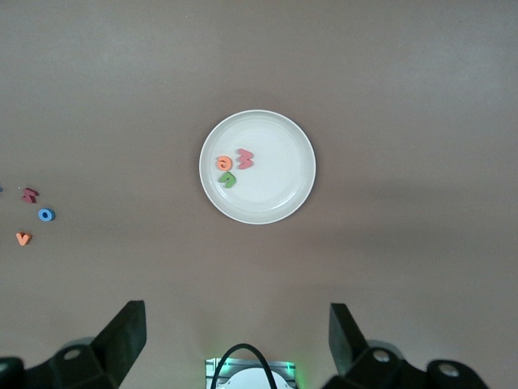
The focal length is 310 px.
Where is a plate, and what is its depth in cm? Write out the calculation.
Pixel: (269, 190)
Opposite edges: (199, 167), (315, 167)
Apparent span = 315 - 199 = 116 px
Actual span ≈ 19.8 cm
Distance = focal length · actual span / apparent span = 310 · 19.8 / 116 = 52.9 cm
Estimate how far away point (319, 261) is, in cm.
60.7
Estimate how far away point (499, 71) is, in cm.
50.7
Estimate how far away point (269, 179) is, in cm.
56.1
